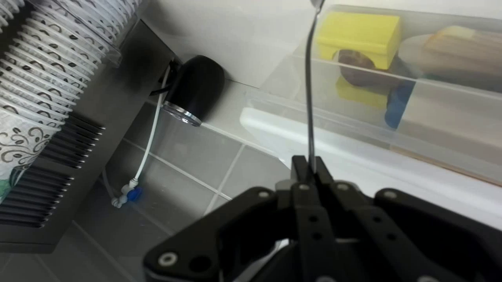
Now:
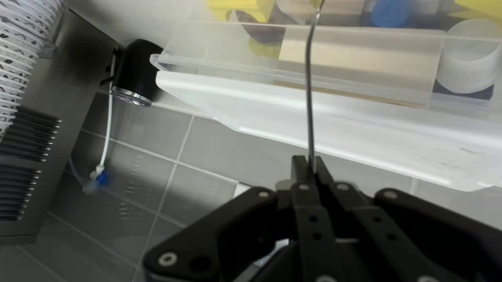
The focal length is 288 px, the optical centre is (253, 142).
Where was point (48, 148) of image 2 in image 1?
[86, 155]
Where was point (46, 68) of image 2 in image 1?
[99, 72]
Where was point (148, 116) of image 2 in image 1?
[192, 135]
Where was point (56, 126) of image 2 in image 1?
[99, 133]
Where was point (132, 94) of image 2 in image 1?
[184, 111]
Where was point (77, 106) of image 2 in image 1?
[123, 114]
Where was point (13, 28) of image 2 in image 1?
[85, 30]
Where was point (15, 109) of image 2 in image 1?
[67, 115]
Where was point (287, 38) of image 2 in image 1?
[416, 95]
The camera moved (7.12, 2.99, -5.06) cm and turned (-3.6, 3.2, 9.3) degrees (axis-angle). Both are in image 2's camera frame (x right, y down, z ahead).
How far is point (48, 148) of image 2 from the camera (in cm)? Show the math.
Match in image 1: (86, 155)
Lens distortion: small
With the camera's turn undone = (86, 155) rotated by (3.6, -3.2, -9.3) degrees = (68, 166)
Disparity in x = 68 - 48 = 20 px
Pixels from centre = 68 - 253 = -185 px
Depth = (focal length * move right - pixels from centre * move ahead) / disparity = (288 * 7.12 - (-185) * (-5.06)) / 20 = (2050.56 - 936.1) / 20 = 1114.46 / 20 = 55.7 cm
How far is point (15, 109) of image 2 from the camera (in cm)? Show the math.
Match in image 1: (67, 115)
Lens distortion: small
With the camera's turn undone = (67, 115) rotated by (3.6, -3.2, -9.3) degrees = (39, 128)
Disparity in x = 39 - 15 = 24 px
Pixels from centre = 39 - 253 = -214 px
Depth = (focal length * move right - pixels from centre * move ahead) / disparity = (288 * 7.12 - (-214) * (-5.06)) / 24 = (2050.56 - 1082.84) / 24 = 967.72 / 24 = 40.3 cm
